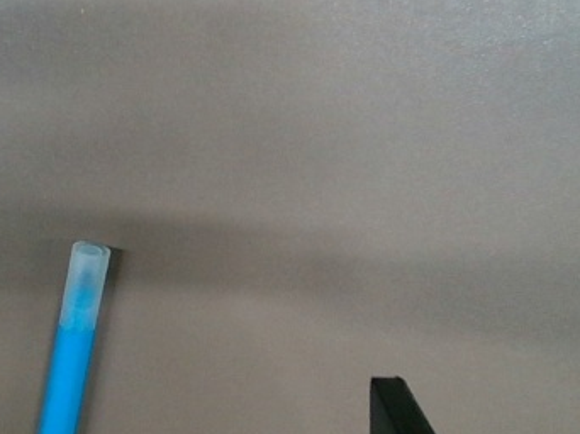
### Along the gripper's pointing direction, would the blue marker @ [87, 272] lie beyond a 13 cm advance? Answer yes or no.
No.

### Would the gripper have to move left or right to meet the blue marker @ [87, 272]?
Left.

